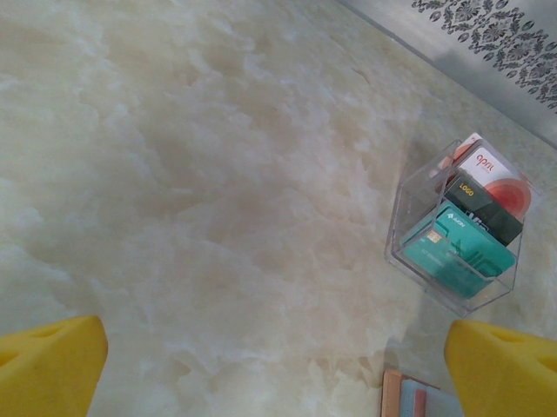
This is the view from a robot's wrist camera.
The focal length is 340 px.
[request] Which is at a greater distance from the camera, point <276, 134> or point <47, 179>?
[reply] point <276, 134>
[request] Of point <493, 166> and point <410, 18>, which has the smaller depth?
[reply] point <493, 166>
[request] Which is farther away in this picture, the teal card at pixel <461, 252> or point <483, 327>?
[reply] teal card at pixel <461, 252>
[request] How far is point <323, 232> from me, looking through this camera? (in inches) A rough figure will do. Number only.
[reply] 11
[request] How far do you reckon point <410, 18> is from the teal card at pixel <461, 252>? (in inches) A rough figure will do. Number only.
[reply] 14
